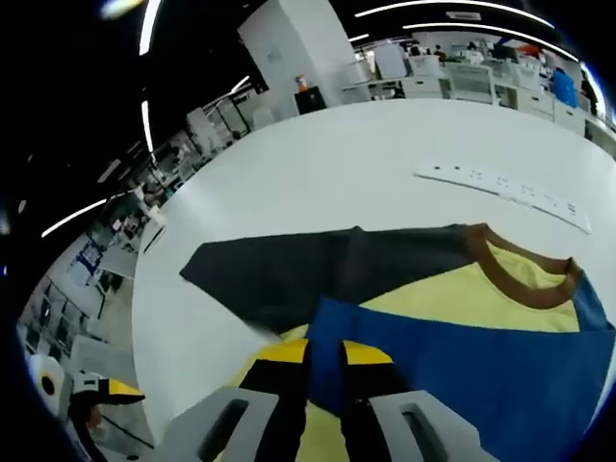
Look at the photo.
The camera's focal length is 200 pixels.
The distance from the camera to the spot at column 207, row 183 comes out to 78.1 cm.
Judging by eye, the spot at column 474, row 330 is 11.0 cm from the camera.
The nearer to the camera, of the spot at column 379, row 222 and the spot at column 314, row 369, is the spot at column 314, row 369.
Comparing how far the spot at column 215, row 250 and the spot at column 279, row 350 are from the camera, the nearer is the spot at column 279, row 350.
The z-distance from the camera to the spot at column 152, row 192 is 342.0 cm.
The segment joining the spot at column 474, row 330 and the spot at column 152, row 192 has a length of 532.7 cm.
